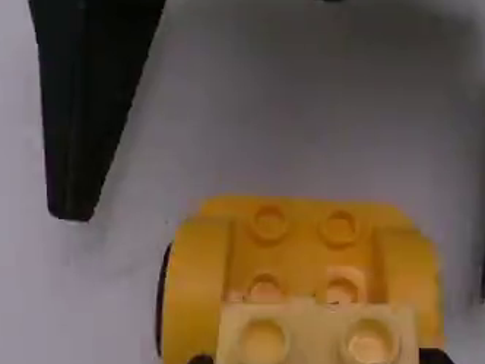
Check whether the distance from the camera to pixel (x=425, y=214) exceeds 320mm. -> nope
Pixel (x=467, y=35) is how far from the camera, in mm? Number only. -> 182
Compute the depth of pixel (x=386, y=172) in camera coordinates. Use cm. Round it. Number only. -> 16
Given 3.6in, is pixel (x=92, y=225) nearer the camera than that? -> nope
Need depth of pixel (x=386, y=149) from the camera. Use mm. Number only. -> 163
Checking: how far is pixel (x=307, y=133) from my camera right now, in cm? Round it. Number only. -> 17
